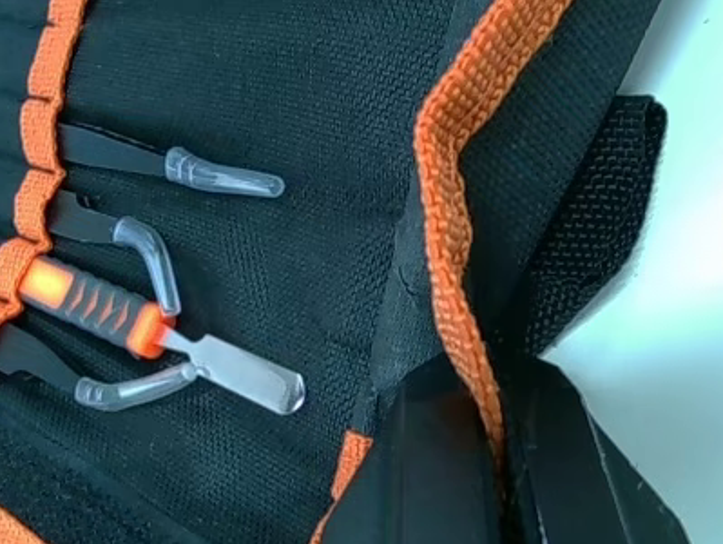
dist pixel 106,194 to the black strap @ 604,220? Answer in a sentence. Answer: The real-world distance between pixel 106,194 and the black strap @ 604,220 is approximately 10.0 centimetres.
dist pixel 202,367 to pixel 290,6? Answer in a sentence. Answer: The real-world distance between pixel 202,367 and pixel 290,6 is approximately 6.4 centimetres.
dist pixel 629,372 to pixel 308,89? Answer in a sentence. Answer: The real-world distance between pixel 629,372 and pixel 308,89 is approximately 6.9 centimetres.
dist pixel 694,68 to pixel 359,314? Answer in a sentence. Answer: The real-world distance between pixel 694,68 and pixel 359,314 is approximately 5.9 centimetres.
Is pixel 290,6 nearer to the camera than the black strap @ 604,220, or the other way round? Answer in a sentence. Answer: Of the black strap @ 604,220 and pixel 290,6, the lower depth value goes to the black strap @ 604,220.
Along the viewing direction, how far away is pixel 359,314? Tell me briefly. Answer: Pixel 359,314 lies at roughly 11.2 centimetres from the camera.
